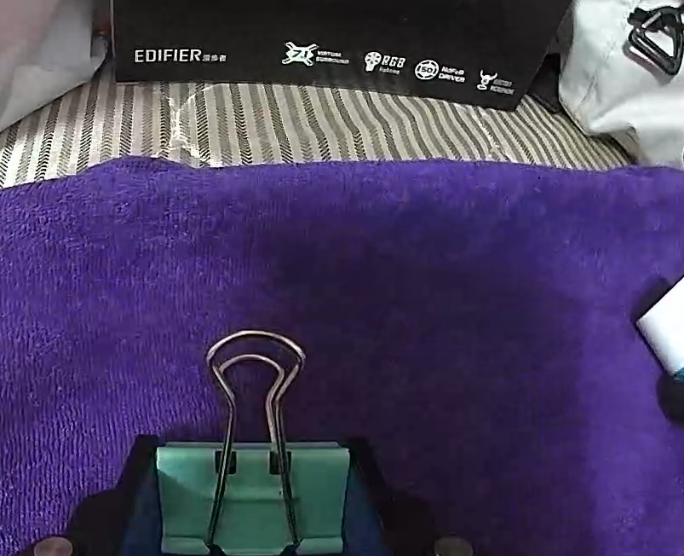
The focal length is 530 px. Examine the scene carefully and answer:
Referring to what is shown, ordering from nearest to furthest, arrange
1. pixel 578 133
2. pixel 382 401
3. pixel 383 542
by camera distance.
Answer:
pixel 383 542, pixel 382 401, pixel 578 133

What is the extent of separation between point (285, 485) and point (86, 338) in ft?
0.216

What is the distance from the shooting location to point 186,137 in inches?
7.71

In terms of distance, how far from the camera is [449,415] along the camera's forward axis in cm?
14.7

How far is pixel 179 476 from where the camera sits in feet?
0.329

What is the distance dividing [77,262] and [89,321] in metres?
0.016

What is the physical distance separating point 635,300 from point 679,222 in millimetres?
48

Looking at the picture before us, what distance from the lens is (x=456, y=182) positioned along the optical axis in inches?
6.38

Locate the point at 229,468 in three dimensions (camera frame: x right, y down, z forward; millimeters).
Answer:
(-23, 40, 103)

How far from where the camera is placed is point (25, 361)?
11.5cm

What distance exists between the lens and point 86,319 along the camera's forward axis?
0.411 feet

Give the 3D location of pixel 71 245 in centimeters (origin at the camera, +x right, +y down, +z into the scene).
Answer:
(-6.8, -0.9, 12.0)

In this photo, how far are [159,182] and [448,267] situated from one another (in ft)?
0.318

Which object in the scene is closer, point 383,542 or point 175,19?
point 383,542

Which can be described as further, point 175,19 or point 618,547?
point 175,19

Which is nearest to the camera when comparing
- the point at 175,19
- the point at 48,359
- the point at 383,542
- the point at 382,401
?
the point at 383,542

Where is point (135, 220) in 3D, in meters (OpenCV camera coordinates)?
(-0.052, -0.015, 0.126)

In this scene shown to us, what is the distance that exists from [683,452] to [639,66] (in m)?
0.191

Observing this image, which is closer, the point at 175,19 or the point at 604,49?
the point at 175,19

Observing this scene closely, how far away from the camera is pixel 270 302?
14.9 cm

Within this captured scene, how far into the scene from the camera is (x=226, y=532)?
0.337ft

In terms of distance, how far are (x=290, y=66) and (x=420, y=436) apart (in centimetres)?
16.7

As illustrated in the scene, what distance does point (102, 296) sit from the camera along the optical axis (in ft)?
0.418
